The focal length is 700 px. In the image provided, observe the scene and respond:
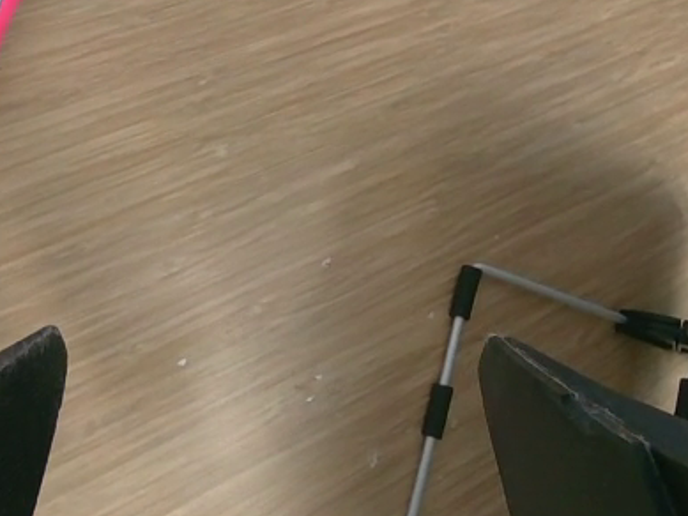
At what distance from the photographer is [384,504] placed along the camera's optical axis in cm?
33.1

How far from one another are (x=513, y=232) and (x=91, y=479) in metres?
0.24

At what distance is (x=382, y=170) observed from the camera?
1.133 ft

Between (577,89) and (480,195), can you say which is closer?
(480,195)

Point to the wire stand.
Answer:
[437,407]

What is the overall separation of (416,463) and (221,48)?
21.8 centimetres

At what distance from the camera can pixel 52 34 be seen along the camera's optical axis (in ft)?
0.94

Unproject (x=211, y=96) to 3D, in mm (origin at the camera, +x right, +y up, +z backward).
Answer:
(-61, 74, -314)

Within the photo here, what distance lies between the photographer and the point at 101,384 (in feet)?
0.94

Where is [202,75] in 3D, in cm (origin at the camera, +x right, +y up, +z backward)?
(-6.5, 8.3, -31.3)

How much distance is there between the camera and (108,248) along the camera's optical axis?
0.954ft

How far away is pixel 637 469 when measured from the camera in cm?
8.8

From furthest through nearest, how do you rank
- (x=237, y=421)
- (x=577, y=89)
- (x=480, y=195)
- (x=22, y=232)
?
1. (x=577, y=89)
2. (x=480, y=195)
3. (x=237, y=421)
4. (x=22, y=232)

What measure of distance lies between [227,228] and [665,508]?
25.0cm

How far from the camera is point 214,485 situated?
300mm

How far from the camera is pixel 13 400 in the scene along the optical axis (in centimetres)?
11.4

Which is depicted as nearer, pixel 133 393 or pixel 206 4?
pixel 133 393

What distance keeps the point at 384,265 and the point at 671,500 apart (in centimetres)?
26.2
